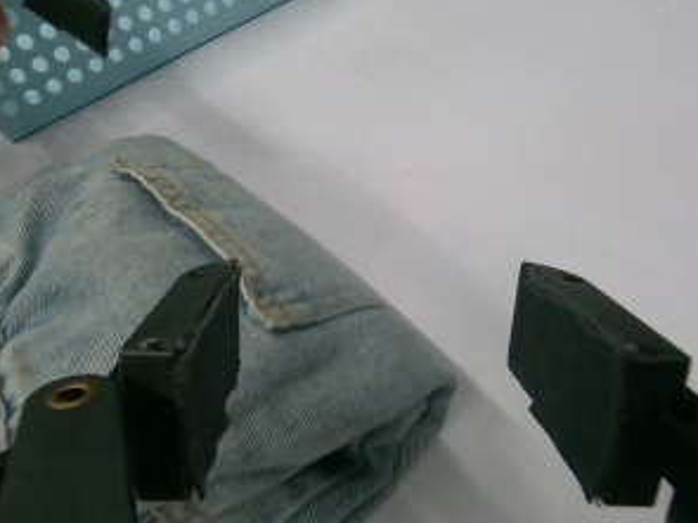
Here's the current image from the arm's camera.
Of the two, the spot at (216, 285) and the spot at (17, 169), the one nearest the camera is the spot at (216, 285).
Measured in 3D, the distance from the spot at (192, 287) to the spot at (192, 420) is 0.02 meters.
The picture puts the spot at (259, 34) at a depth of 0.37 meters.
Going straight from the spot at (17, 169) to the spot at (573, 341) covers 0.34 meters.
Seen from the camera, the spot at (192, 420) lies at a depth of 0.07 meters.
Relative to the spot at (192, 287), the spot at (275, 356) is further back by 0.05 meters.
